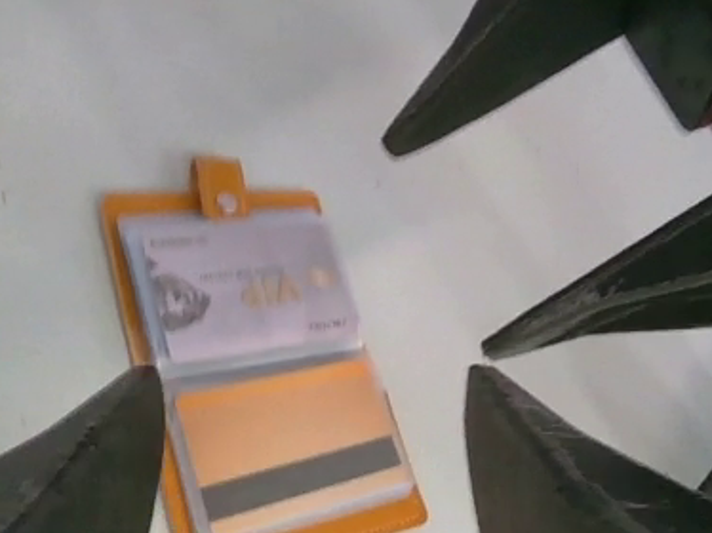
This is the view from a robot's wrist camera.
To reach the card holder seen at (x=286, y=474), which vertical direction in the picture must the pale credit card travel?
Down.

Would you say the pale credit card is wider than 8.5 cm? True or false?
False.

